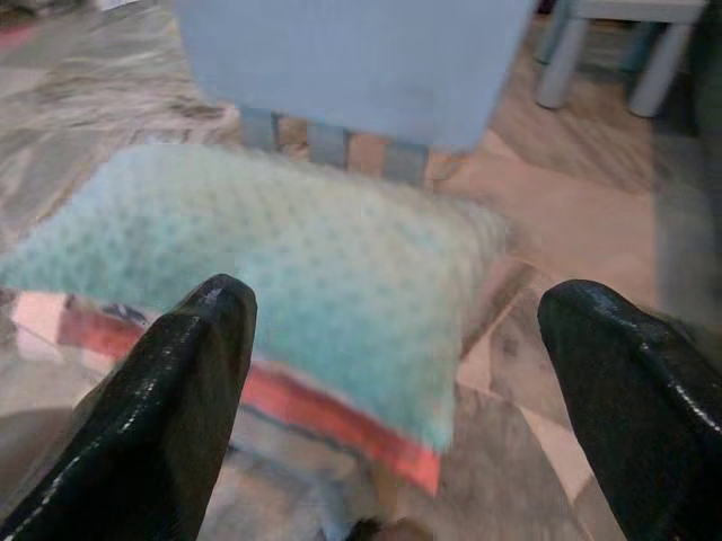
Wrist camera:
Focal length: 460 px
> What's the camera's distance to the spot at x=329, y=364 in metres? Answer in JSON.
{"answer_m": 0.321}
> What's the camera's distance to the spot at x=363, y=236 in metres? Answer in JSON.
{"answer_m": 0.372}
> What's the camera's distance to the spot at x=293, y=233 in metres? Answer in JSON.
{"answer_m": 0.372}
